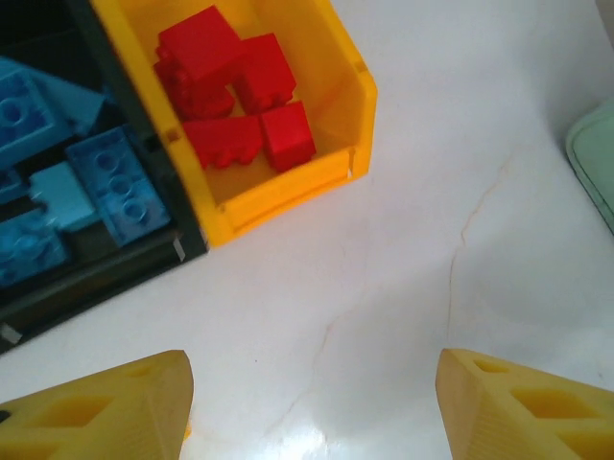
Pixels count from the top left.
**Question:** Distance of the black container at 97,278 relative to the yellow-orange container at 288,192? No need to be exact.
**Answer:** approximately 12 centimetres

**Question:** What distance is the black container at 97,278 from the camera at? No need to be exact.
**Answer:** approximately 20 centimetres

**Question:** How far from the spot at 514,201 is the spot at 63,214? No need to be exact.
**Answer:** approximately 35 centimetres

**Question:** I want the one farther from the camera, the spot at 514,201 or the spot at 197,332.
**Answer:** the spot at 514,201

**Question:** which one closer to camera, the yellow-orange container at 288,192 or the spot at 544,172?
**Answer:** the yellow-orange container at 288,192

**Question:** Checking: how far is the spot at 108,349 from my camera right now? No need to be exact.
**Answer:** approximately 23 centimetres

